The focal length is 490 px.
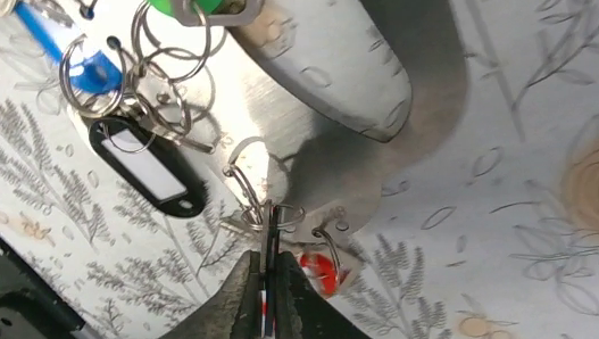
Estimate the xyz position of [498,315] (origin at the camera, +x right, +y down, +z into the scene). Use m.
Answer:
(0.073, 0.053, 0.180)

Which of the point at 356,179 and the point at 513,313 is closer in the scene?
the point at 356,179

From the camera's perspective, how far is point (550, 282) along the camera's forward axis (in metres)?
0.17

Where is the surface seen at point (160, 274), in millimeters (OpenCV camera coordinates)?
(-59, 44, 203)

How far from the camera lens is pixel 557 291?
0.17 meters

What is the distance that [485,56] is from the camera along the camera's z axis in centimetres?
12.8

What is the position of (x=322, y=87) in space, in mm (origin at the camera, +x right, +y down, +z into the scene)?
(6, -23, 141)

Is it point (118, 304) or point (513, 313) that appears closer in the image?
point (513, 313)

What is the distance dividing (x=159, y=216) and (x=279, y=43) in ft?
0.28

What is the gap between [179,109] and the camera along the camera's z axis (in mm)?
151

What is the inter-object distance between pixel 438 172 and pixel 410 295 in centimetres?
5.6

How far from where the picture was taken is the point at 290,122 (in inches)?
5.83

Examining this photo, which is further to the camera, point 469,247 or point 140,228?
point 140,228

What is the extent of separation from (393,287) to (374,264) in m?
0.01

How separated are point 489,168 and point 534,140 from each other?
0.01 meters

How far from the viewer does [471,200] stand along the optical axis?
0.505ft

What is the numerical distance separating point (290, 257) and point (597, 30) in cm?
9.2

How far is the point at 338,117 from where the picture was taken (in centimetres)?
14.5

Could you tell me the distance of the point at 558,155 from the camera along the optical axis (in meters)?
0.14

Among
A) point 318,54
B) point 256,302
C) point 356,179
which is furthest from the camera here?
point 356,179

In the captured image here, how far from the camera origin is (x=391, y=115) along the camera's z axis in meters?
0.14

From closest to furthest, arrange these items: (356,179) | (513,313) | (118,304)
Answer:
(356,179) → (513,313) → (118,304)

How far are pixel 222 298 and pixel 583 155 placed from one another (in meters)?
0.11
